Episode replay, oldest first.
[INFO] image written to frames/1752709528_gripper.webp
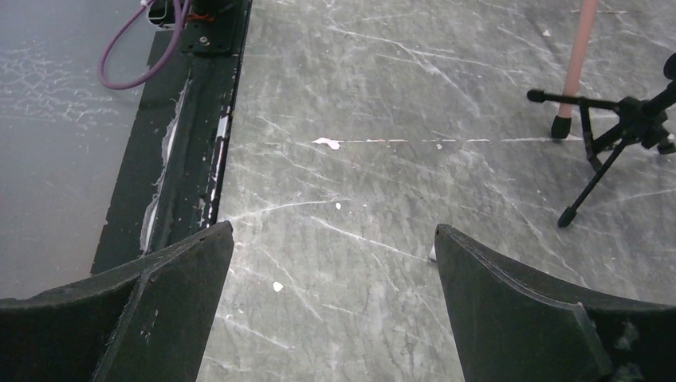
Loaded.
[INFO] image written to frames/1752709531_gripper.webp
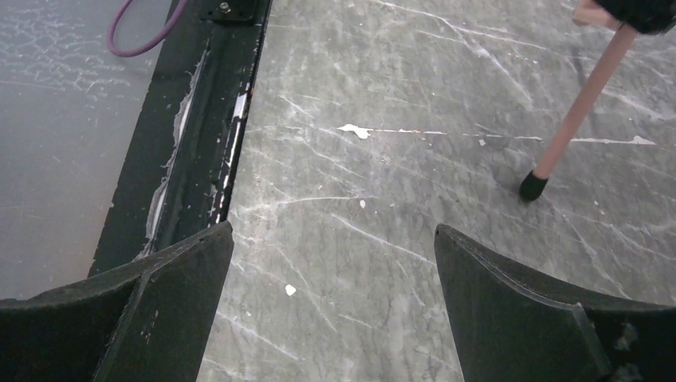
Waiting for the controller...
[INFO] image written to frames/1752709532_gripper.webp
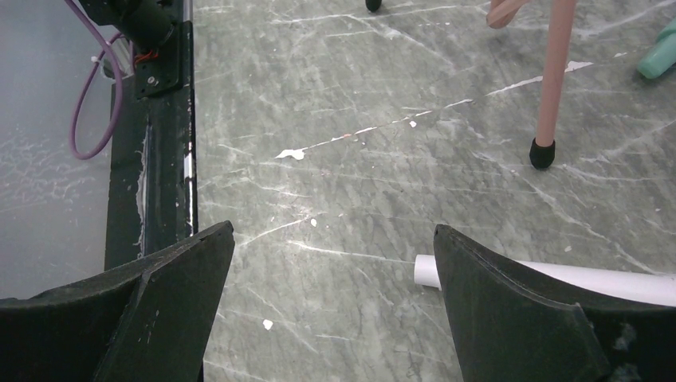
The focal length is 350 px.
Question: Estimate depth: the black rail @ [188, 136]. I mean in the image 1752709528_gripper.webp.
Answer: Approximately 0.424 m.

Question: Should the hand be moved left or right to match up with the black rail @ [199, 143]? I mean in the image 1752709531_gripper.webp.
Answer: Pretty sure it's left.

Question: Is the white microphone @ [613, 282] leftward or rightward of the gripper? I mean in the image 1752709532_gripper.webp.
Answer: From what I can see, right.

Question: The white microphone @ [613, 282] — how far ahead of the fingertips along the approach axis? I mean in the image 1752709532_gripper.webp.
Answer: 0.024 m in the pointing direction.

